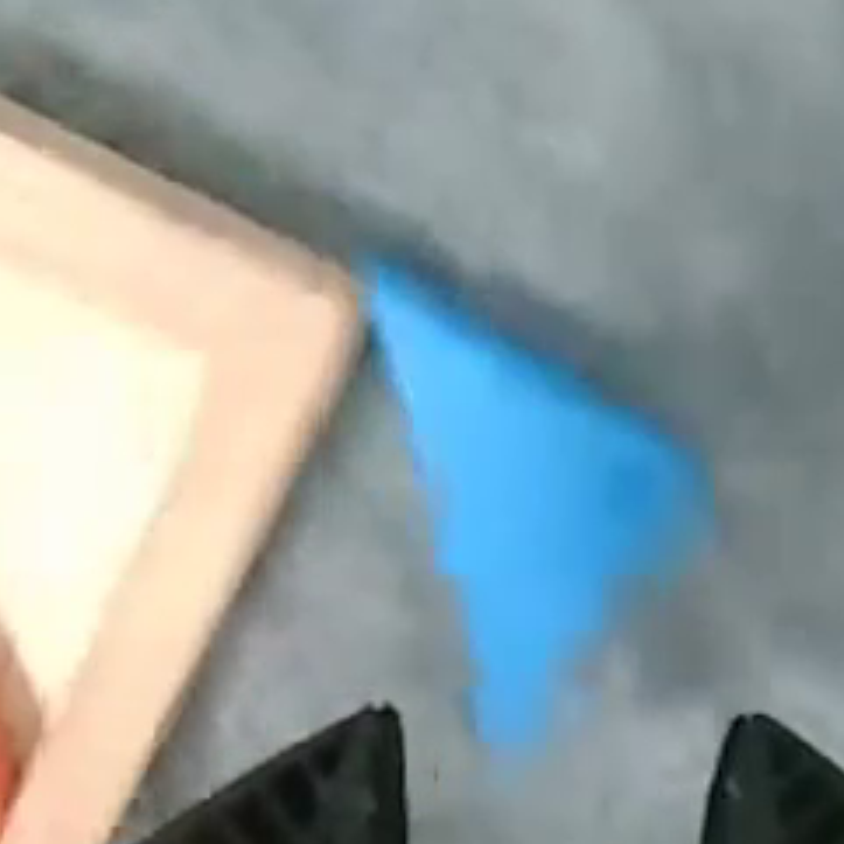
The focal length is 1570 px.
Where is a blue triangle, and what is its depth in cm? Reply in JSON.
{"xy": [565, 499], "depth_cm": 14.7}
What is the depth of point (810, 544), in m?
0.155
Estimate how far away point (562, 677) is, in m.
0.161
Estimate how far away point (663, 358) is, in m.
0.148
